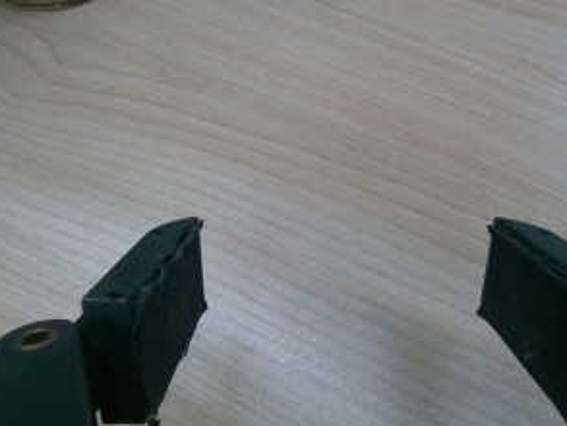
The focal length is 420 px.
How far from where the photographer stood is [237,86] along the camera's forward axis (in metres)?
0.189

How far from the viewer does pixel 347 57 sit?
0.651 feet

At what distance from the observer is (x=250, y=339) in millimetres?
128

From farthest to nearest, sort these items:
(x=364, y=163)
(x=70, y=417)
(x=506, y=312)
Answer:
(x=364, y=163), (x=506, y=312), (x=70, y=417)

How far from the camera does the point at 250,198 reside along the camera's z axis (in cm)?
15.6

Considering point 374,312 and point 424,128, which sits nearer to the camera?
point 374,312

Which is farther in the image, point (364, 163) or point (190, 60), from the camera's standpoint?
point (190, 60)

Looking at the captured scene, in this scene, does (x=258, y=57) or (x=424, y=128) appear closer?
(x=424, y=128)

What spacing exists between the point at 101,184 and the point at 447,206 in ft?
0.424

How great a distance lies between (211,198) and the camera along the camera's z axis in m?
0.157

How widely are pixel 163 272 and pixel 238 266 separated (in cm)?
6.7

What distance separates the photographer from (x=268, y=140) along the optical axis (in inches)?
6.74

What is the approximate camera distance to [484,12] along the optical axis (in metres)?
0.217

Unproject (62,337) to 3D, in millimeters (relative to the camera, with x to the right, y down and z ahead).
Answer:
(-33, 19, 65)

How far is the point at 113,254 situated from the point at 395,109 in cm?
12.6

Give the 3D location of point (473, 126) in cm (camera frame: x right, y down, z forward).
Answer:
(8.0, -3.6, 17.3)

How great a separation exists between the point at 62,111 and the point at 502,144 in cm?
18.4

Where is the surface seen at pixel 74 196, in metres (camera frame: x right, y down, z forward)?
(-0.076, -0.006, 0.159)

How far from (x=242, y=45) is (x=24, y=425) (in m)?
0.188

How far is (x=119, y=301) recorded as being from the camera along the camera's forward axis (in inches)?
2.54

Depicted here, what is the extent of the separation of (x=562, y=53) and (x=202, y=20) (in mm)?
179

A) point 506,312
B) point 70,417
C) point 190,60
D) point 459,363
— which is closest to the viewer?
point 70,417

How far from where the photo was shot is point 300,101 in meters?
0.183
